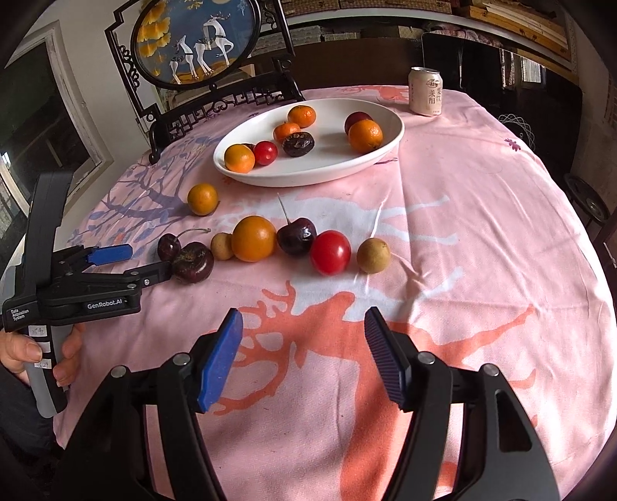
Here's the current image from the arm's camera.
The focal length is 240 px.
Suppose the robot is aiming for the tomato at pixel (331, 249) but is positioned above the drink can at pixel (425, 80) by mistake. To fix this, should it move right or left?
(A) left
(B) right
Answer: (A)
After rotating the image 180 degrees, does the tomato at pixel (331, 249) appear to the left of the drink can at pixel (425, 80)?
(A) no
(B) yes
Answer: (A)
